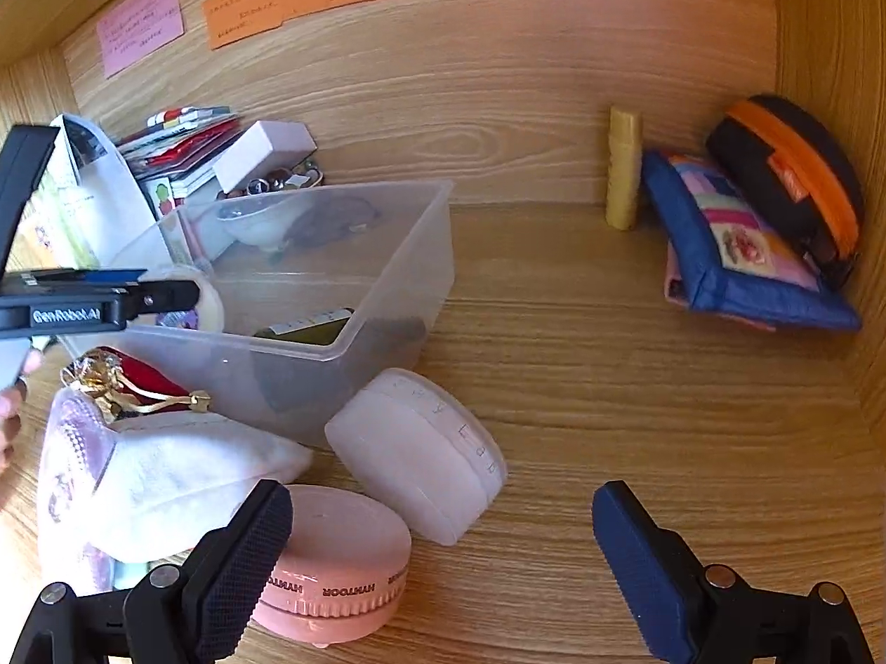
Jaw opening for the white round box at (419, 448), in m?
The span of the white round box at (419, 448) from edge to edge is 0.059 m.
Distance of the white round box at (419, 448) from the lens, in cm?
Relative to the camera, the white round box at (419, 448) sits at a depth of 13.1 cm.
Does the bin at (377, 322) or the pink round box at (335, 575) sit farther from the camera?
From the camera's viewpoint, the farther of the bin at (377, 322) and the pink round box at (335, 575) is the bin.
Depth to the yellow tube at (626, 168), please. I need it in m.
In camera coordinates, the yellow tube at (626, 168) has a depth of 0.280 m.
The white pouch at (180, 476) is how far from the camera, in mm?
The distance from the camera to the white pouch at (180, 476) is 146 mm.
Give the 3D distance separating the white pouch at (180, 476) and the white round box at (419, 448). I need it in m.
Straight-line distance, the white pouch at (180, 476) to the white round box at (419, 448): 0.098 m.
